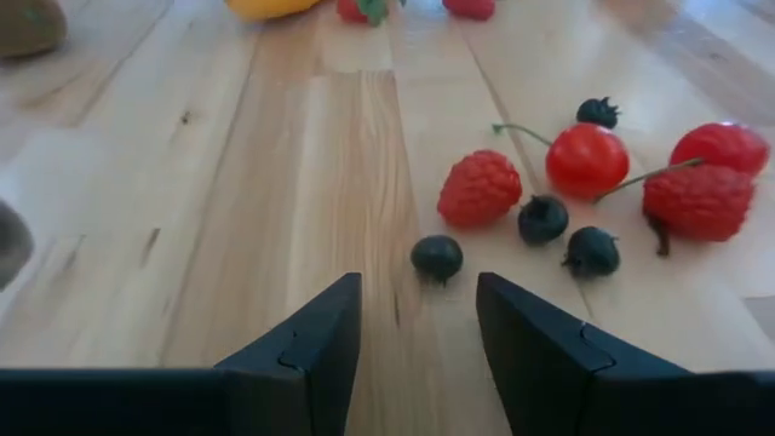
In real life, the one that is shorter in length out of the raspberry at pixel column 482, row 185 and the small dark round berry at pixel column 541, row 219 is the small dark round berry.
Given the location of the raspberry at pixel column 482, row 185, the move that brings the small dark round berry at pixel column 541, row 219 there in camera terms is 1.9 cm left, 1.0 cm up and 0.0 cm back.
